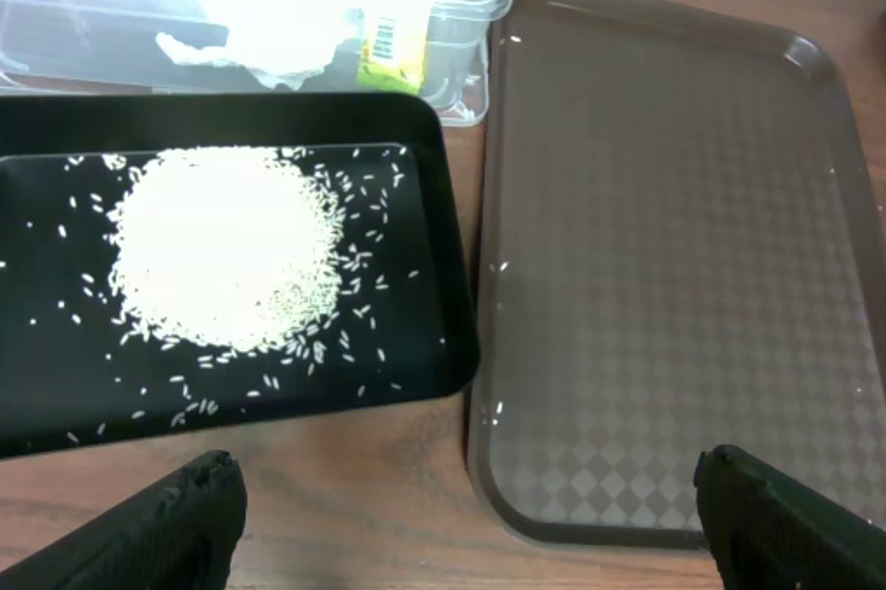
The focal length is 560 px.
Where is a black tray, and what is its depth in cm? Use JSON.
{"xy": [18, 390], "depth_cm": 27.8}
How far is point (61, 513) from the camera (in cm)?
26.5
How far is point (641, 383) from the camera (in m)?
0.34
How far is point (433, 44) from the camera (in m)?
0.33
